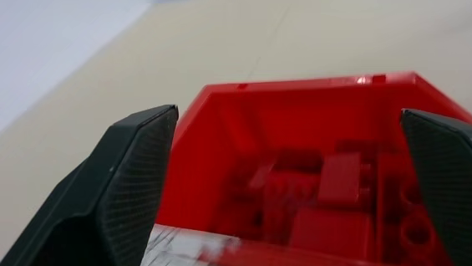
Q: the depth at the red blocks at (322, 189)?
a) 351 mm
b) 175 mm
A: b
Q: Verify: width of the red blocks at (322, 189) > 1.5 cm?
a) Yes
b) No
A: a
